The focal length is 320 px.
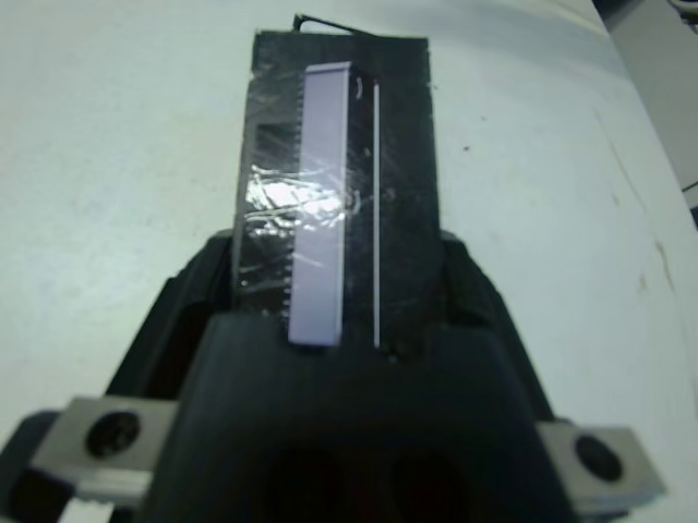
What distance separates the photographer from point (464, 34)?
21.8cm

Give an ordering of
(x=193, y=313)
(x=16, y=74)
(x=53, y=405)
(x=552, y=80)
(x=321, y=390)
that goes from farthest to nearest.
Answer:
1. (x=552, y=80)
2. (x=16, y=74)
3. (x=53, y=405)
4. (x=193, y=313)
5. (x=321, y=390)

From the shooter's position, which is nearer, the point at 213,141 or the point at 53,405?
the point at 53,405

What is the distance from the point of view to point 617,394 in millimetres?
141

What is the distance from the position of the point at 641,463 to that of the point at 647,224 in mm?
196

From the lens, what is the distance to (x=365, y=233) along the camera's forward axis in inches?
3.53

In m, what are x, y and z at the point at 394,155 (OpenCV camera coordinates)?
(0.019, -0.033, 0.097)

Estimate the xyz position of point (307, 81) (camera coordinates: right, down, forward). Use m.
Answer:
(-0.008, -0.058, 0.101)

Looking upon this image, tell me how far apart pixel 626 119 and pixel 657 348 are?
16.1 centimetres

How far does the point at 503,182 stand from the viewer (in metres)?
0.175

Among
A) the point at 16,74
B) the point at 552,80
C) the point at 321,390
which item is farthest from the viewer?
the point at 552,80

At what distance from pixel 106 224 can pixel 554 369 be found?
0.662ft

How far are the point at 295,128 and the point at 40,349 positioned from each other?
11.8cm

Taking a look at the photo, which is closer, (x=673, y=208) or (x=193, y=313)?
(x=193, y=313)

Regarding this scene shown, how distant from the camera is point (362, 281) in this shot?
0.085 m

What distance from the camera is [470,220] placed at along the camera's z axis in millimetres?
162

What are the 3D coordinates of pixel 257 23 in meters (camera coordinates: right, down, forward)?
(-0.044, -0.141, 0.187)

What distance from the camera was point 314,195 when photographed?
93 mm

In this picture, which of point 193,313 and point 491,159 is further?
point 491,159

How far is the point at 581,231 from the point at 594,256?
15 millimetres

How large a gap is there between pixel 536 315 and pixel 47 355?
0.653 ft

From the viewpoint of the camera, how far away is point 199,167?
0.490 ft

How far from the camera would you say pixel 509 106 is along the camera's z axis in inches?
7.82
